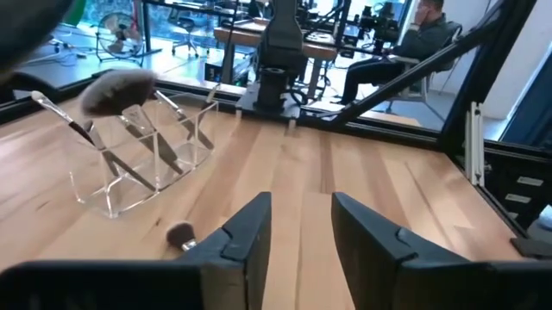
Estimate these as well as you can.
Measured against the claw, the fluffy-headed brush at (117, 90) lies left.
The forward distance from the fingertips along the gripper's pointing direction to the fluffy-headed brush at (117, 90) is 17.1 cm.
